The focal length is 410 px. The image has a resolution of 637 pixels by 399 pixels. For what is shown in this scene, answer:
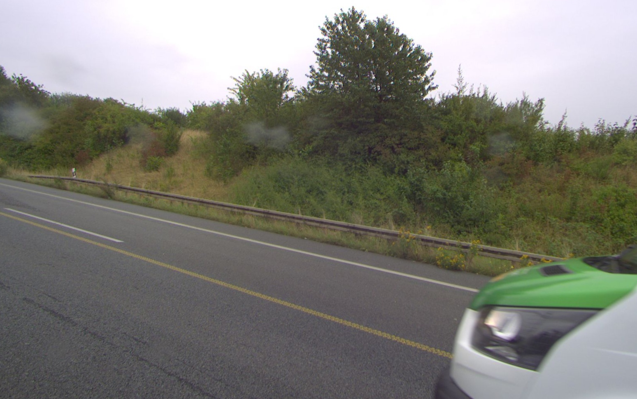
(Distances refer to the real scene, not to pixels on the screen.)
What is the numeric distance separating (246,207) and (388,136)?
8.25 meters

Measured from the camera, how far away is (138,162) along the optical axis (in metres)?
32.5

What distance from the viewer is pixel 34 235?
856 cm

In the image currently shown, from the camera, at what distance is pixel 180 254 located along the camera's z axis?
847 centimetres

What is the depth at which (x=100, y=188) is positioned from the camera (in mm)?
22594

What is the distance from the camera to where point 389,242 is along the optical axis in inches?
530

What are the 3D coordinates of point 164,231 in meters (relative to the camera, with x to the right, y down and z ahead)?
(-4.38, 0.87, 11.98)

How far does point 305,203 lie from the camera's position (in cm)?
1763

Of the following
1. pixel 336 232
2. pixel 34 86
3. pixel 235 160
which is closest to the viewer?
pixel 336 232

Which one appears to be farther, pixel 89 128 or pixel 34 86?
pixel 34 86

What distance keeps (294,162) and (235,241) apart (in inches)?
441

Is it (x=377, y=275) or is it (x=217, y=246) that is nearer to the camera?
(x=377, y=275)

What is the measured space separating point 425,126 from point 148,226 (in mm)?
13935

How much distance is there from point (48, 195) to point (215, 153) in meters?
12.3

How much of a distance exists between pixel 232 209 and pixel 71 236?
29.0 feet

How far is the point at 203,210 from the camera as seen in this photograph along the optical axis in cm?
1955

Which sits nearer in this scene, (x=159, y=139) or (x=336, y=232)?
(x=336, y=232)

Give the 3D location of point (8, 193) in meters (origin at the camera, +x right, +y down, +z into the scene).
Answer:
(-12.90, -0.25, 17.89)

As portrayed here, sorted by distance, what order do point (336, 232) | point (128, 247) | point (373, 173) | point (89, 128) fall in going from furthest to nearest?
point (89, 128) → point (373, 173) → point (336, 232) → point (128, 247)

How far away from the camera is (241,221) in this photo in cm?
1676

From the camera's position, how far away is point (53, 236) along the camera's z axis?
873 cm

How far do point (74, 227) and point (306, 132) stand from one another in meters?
15.6

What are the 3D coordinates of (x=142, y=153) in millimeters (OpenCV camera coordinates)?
(-12979, -3299, 31073)
